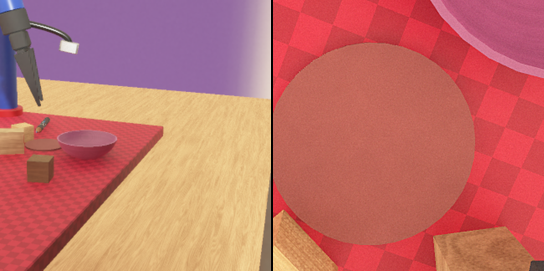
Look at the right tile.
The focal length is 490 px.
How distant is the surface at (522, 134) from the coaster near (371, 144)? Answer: 2.7 in
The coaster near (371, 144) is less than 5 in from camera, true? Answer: no
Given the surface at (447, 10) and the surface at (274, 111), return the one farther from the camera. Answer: the surface at (274, 111)
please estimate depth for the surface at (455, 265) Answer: 8.0 in
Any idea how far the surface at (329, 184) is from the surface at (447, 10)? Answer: 3.6 in
